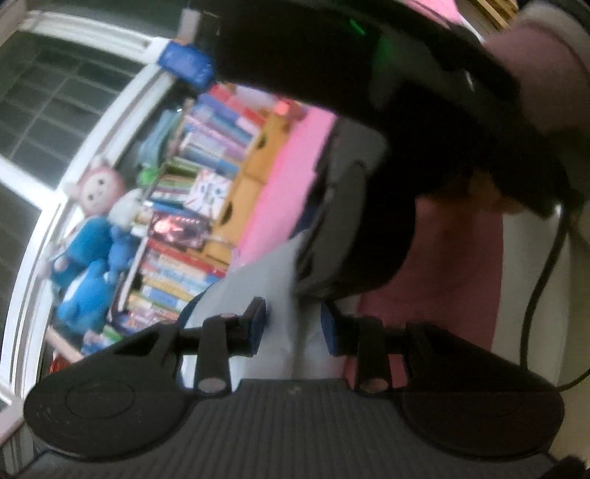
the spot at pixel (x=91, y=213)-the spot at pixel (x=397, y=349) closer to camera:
the spot at pixel (x=397, y=349)
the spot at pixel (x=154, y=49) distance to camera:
65.3 cm
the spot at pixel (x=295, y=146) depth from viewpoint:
59.2 cm
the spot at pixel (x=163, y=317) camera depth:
59.3 cm
